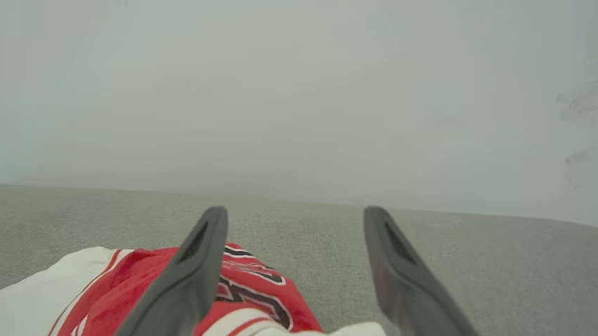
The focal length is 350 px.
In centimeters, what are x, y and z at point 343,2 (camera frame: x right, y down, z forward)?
(6.4, -24.3, 52.7)

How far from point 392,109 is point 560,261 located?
1.051ft

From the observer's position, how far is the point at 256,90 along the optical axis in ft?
1.919

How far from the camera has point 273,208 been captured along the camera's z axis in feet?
1.391

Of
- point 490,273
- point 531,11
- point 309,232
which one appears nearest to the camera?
point 490,273

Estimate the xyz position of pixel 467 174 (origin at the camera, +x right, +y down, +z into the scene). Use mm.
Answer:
(285, 11, 590)

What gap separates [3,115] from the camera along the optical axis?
0.666m

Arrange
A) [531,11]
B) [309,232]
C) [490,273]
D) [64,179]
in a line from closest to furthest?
[490,273], [309,232], [531,11], [64,179]

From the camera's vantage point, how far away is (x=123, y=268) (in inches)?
9.98

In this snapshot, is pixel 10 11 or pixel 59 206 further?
pixel 10 11

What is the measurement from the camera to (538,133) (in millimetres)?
553

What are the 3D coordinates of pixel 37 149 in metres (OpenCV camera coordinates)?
(-0.534, -0.039, 0.684)

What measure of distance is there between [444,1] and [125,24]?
1.634 feet

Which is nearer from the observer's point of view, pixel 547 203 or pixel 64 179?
pixel 547 203

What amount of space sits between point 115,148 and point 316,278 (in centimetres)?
53.7

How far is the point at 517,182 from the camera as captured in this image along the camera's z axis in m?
0.583

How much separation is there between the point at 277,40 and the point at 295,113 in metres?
0.117

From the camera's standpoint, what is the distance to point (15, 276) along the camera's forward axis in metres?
0.286

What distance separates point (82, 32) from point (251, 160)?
0.358 m

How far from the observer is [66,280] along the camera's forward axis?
28.0 cm

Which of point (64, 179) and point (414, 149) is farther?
point (64, 179)

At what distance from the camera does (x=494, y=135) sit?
0.562 meters

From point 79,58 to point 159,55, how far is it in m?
0.154
